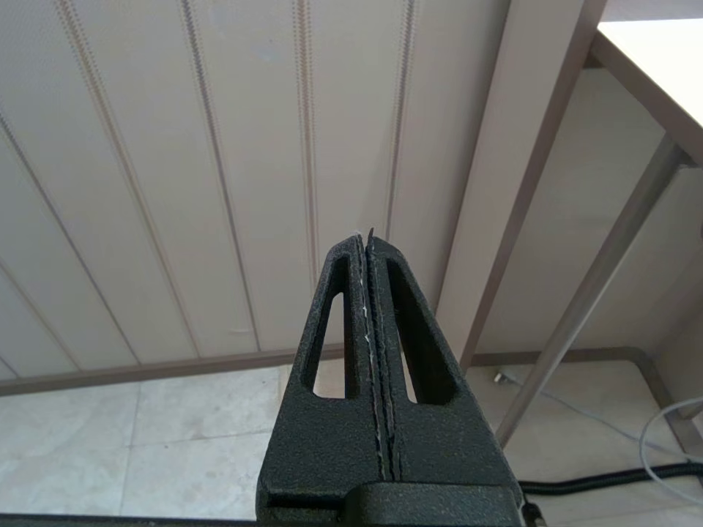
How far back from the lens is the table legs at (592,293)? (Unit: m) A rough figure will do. 0.45 m.
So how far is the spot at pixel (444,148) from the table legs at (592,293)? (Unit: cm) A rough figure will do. 30 cm.
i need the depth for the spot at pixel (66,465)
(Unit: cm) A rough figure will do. 83 cm.
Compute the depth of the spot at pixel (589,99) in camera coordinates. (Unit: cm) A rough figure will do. 60 cm.
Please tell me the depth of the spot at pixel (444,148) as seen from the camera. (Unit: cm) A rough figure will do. 67 cm.
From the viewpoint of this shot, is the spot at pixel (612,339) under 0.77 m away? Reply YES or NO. NO.
